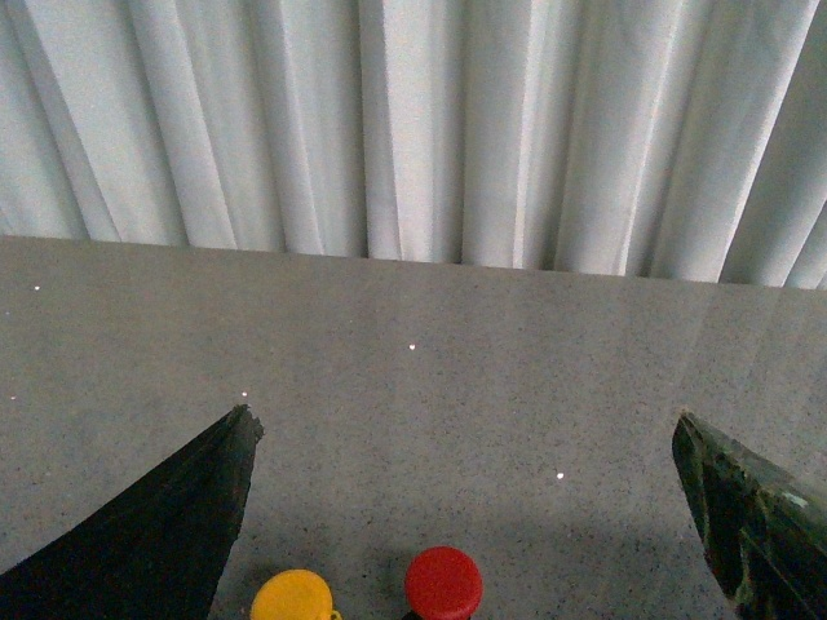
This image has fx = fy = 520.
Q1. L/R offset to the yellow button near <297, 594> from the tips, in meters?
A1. 0.064 meters left.

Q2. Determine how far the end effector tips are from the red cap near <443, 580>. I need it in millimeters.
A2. Roughly 180 millimeters.

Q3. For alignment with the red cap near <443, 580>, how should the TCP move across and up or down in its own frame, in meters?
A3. 0.006 meters right, then 0.164 meters down.

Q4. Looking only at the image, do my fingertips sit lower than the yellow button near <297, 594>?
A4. No.

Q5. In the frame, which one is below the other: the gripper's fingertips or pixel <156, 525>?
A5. Pixel <156, 525>.

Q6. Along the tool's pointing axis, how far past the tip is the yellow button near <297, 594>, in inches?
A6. Roughly 2.7 inches.

